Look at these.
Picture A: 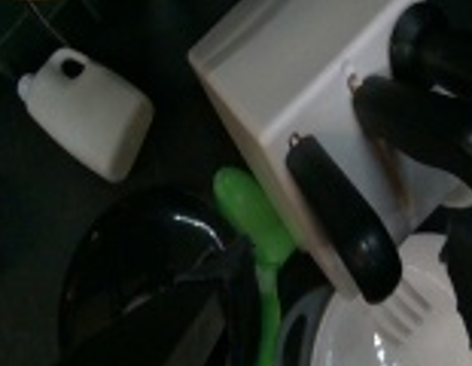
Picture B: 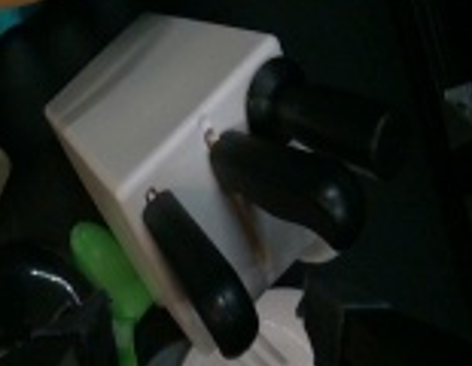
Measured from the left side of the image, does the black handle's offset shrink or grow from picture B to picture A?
grow
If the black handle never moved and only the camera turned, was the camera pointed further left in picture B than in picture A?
no
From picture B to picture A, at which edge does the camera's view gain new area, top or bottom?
bottom
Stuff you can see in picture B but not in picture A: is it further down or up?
up
